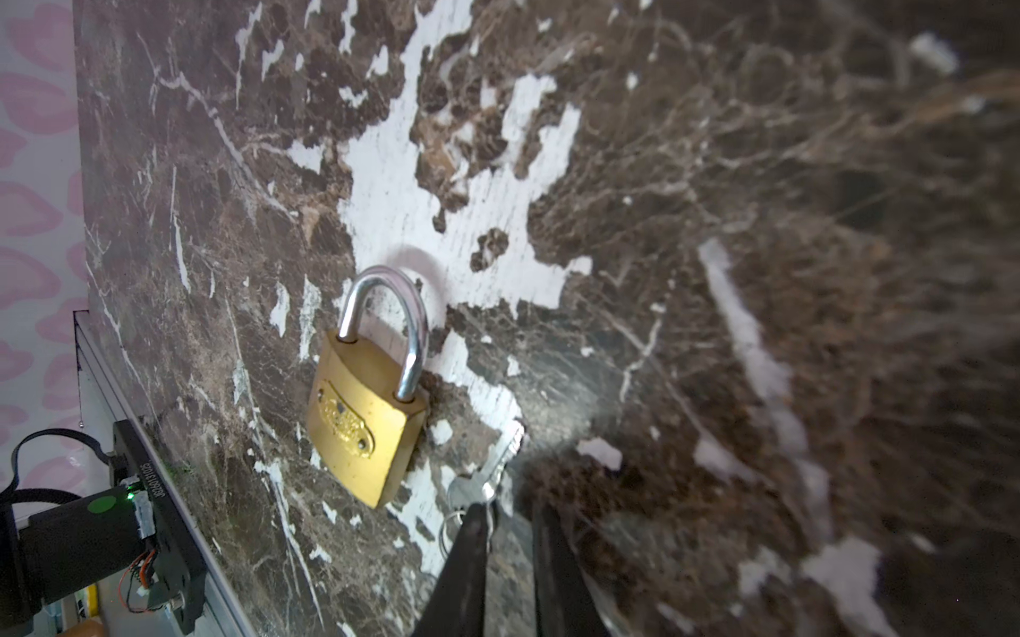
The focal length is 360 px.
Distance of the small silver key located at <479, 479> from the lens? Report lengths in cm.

roughly 11.2 centimeters

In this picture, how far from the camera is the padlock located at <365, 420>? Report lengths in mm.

roughly 114 millimeters

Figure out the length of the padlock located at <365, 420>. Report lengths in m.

roughly 0.073 meters

